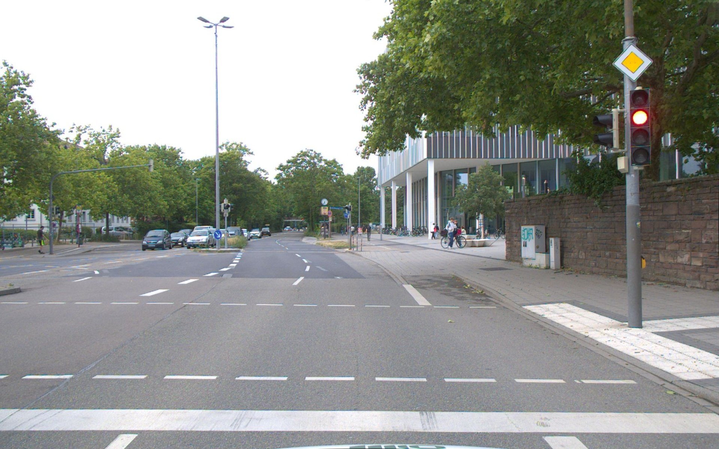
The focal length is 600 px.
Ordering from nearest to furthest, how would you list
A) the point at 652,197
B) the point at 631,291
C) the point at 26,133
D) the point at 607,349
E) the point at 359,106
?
the point at 607,349 → the point at 631,291 → the point at 652,197 → the point at 359,106 → the point at 26,133

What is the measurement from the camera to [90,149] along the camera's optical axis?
2270 inches

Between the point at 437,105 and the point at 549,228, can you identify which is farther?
the point at 549,228

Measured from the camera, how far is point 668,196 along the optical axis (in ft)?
46.0

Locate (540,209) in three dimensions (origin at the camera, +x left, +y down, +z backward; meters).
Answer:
(-6.06, -0.38, -20.94)

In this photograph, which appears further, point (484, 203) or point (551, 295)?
point (484, 203)

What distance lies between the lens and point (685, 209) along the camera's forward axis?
13415 millimetres

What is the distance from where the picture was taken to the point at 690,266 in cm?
1330

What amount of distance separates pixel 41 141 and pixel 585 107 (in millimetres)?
37644

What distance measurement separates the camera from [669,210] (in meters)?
14.0

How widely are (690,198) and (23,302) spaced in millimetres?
14180

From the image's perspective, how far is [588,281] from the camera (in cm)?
1522

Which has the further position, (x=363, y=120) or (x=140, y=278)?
(x=363, y=120)

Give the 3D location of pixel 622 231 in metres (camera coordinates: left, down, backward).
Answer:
(-6.77, 0.26, -15.94)

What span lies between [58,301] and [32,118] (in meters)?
34.3

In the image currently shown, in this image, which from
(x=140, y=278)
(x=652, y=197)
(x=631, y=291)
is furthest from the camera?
(x=140, y=278)

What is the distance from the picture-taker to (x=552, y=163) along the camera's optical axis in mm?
70765

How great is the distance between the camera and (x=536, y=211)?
2131 cm

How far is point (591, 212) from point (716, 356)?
1102 centimetres

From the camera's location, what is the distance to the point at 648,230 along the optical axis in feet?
48.5

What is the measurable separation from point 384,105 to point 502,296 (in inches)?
295

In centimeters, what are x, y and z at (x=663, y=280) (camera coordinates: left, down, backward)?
(-705, 134, -1431)

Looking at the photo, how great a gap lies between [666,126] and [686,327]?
30.1 feet
